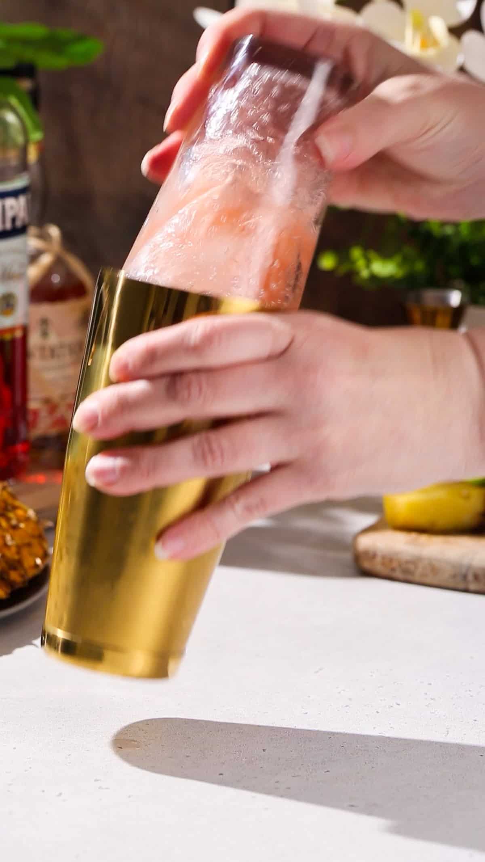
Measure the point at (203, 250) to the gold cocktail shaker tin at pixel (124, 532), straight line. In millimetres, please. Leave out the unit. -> 124
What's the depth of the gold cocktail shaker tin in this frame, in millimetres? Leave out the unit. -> 654
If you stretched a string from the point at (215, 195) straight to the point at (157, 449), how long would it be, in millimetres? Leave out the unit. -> 115
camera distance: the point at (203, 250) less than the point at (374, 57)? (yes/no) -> yes
